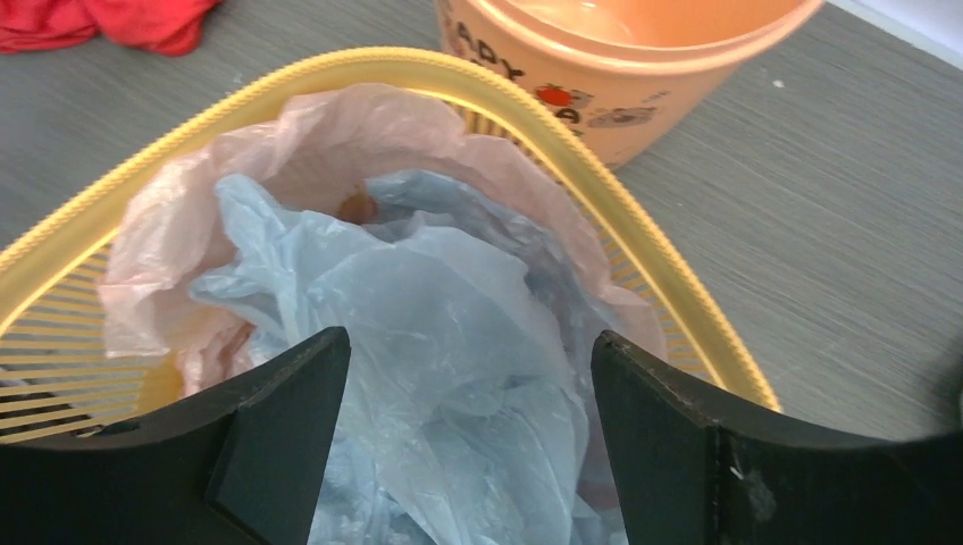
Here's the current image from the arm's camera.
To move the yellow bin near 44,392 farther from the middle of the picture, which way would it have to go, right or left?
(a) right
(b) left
(b)
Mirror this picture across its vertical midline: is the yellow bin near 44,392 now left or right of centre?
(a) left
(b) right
(b)
